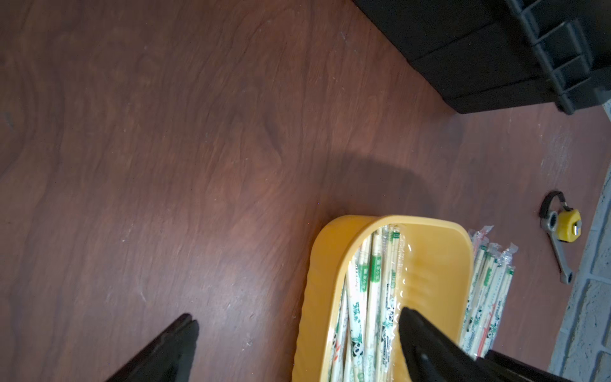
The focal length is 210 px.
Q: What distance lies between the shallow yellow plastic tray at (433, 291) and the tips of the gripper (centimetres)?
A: roughly 21.7 centimetres
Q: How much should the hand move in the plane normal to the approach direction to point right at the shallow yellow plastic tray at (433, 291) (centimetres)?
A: 15.0 centimetres right, 11.4 centimetres down
